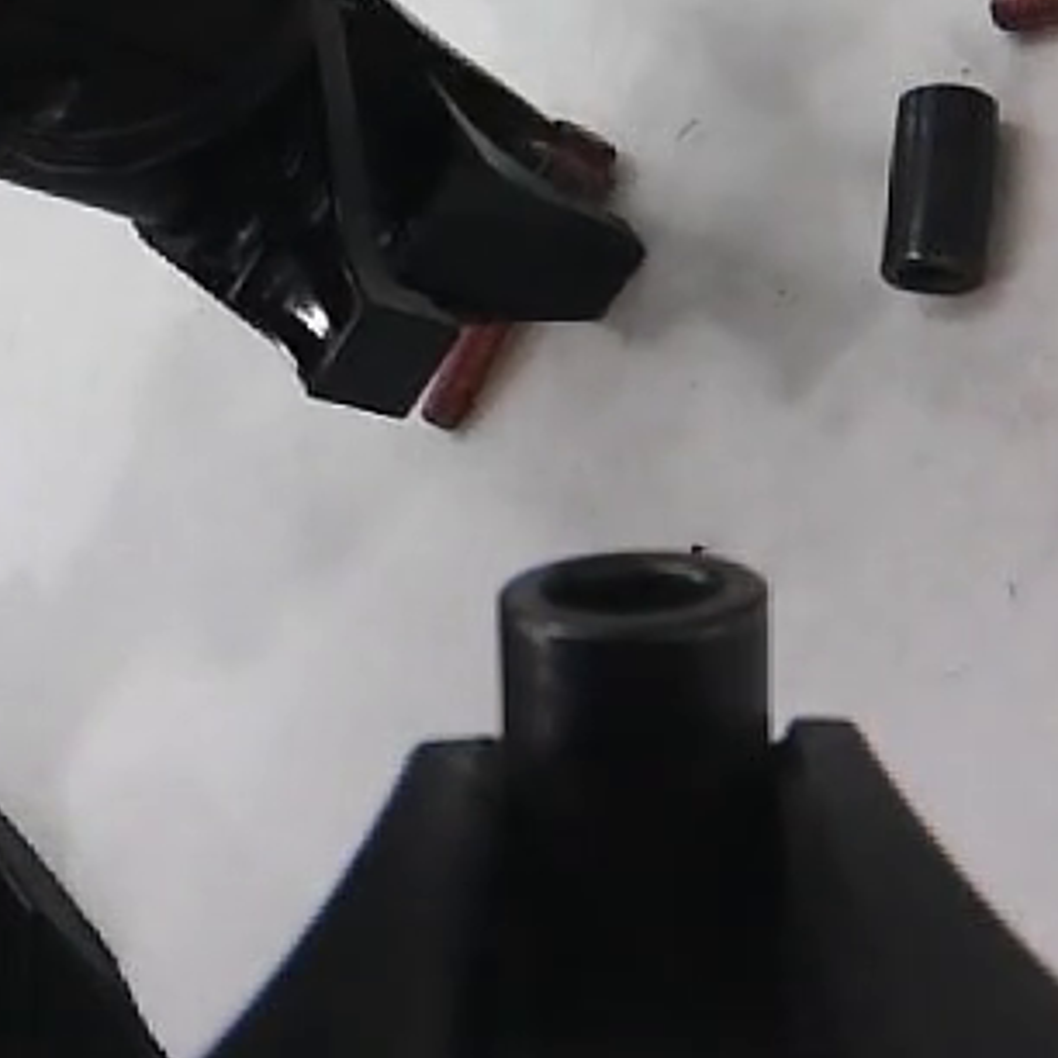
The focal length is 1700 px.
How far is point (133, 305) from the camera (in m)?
0.472
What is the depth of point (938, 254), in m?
0.272
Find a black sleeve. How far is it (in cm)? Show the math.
Position in the image: (630, 886)
Endpoints: (513, 848), (775, 840)
Span in the image = sqrt((775 - 513)^2 + (848 - 840)^2) = 262 px
Real span ≈ 1.7 cm
Distance from the camera = focal length * real span / span in the image = 1700 * 1.7 / 262 = 11.0 cm
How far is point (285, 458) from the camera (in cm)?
40.0
